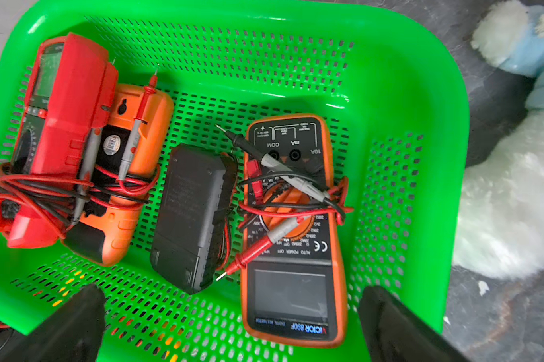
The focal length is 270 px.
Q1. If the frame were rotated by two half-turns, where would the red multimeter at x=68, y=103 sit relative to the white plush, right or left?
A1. left

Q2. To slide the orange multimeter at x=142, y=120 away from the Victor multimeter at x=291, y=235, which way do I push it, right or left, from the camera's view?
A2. left

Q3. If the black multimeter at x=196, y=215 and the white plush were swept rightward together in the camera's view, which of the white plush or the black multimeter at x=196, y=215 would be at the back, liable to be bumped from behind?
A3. the black multimeter

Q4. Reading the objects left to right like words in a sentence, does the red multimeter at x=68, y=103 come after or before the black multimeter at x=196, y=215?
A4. before

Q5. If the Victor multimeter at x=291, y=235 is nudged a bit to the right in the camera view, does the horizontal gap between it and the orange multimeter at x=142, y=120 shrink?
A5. no

